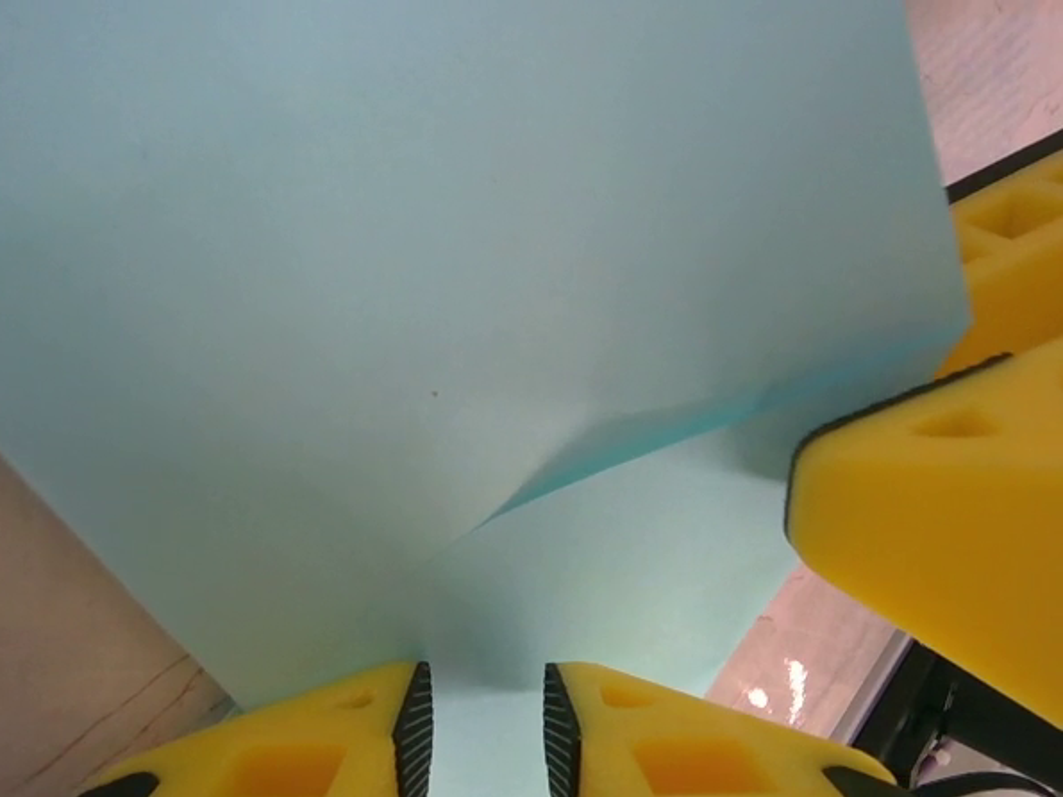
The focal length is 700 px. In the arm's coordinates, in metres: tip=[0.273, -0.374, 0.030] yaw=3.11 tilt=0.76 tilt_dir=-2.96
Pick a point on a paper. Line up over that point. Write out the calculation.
Paper: pixel (302, 286)
Going straight down, the gripper lands at: (458, 677)
Offset right in the picture ≈ -0.017 m
Offset up in the picture ≈ 0.053 m
Picture right, in the arm's axes = (cos(yaw), sin(yaw)) = (cos(3.11), sin(3.11)) = (-1.000, 0.032)
Picture up, in the arm's axes = (-sin(yaw), cos(yaw)) = (-0.032, -1.000)
Move = offset right * picture right + offset up * picture up = -0.017 * (-1.000, 0.032) + 0.053 * (-0.032, -1.000) = (0.015, -0.054) m
Goal = tip + move = (0.273, -0.374) + (0.015, -0.054) = (0.288, -0.428) m
Distance to move = sqrt(0.015^2 + (-0.054)^2) = 0.056 m
Already lined up (within 0.02 m)? 0.056 >= 0.02, so no
